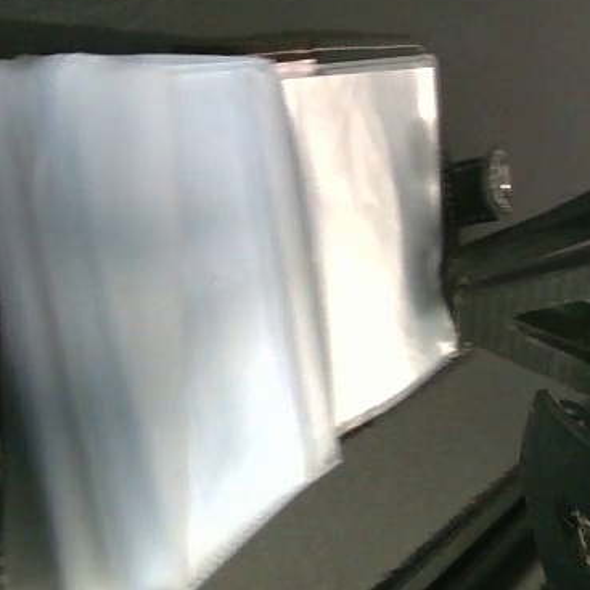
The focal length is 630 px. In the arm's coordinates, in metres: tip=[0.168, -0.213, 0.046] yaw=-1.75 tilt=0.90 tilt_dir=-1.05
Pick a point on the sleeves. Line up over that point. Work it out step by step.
Sleeves: pixel (145, 322)
Spot straight below the gripper: (178, 407)
Gap right in the image: about -0.007 m
Gap up in the image: about 0.015 m
Image right, in the arm's axes = (cos(yaw), sin(yaw)) = (cos(-1.75), sin(-1.75)) = (-0.178, -0.984)
Image up, in the arm's axes = (-sin(yaw), cos(yaw)) = (0.984, -0.178)
Move = gap right * image right + gap up * image up = -0.007 * (-0.178, -0.984) + 0.015 * (0.984, -0.178) = (0.016, 0.004) m
Target = tip + move = (0.168, -0.213) + (0.016, 0.004) = (0.184, -0.209) m
Distance to move = sqrt(0.016^2 + 0.004^2) = 0.016 m
Lined up to begin with (within 0.02 m)? 0.016 < 0.02, so yes
